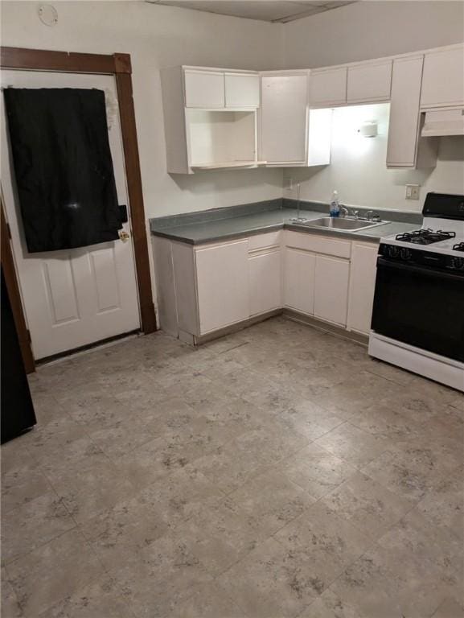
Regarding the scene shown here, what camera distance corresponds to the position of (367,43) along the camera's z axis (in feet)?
11.8

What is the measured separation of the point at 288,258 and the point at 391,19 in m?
1.96

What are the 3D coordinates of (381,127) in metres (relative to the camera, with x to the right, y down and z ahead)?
(1.20, -1.45, 3.65)

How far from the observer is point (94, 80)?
3.26m

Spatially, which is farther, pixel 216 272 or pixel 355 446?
pixel 216 272

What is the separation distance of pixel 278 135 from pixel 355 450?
2.73m

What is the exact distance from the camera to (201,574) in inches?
70.3

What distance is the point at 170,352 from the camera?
3664 millimetres

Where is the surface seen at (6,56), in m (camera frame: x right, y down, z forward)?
(-1.41, -1.58, 2.85)

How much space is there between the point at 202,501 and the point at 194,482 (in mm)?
136

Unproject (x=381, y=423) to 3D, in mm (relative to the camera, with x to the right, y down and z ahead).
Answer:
(877, 672, 2674)

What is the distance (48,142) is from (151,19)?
127 cm

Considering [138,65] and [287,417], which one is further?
[138,65]

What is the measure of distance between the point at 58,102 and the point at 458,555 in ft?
11.1

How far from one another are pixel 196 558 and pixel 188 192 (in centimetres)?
294

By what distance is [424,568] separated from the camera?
1.78 meters

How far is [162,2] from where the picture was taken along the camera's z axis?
335 centimetres

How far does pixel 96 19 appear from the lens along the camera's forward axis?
315 centimetres

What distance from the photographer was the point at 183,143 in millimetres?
3539

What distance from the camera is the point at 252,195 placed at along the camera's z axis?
14.6 feet
